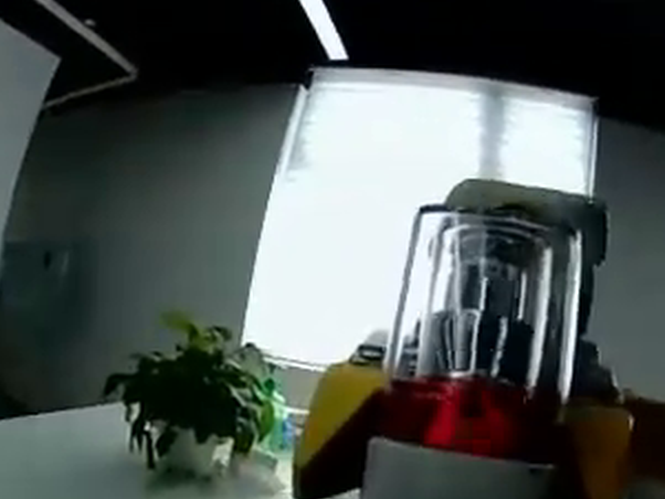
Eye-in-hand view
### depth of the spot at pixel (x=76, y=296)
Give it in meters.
About 2.96 m.

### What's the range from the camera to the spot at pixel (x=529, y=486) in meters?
Its depth is about 0.06 m.

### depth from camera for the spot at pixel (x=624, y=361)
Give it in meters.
Close to 1.99 m.

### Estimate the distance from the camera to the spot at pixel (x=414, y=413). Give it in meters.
Its depth is about 0.08 m.

